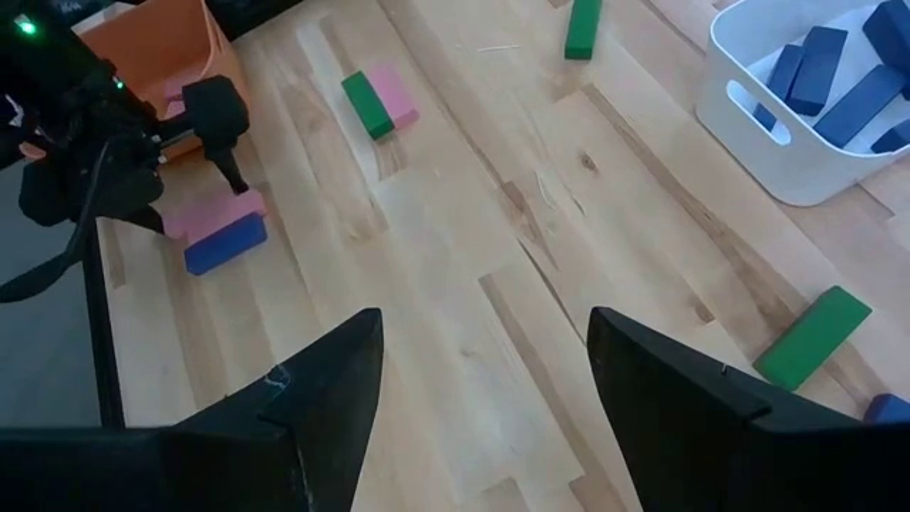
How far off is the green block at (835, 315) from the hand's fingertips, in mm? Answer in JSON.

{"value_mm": 296}

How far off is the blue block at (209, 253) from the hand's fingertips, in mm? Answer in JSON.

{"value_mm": 383}

